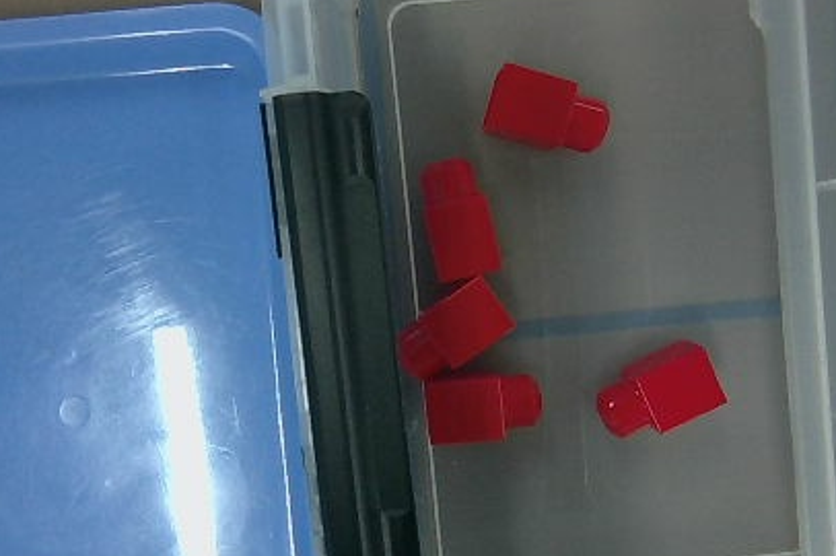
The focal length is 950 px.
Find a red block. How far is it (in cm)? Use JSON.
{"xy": [666, 388], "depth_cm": 47.0}
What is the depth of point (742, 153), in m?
0.493
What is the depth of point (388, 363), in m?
0.330
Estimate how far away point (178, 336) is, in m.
0.498
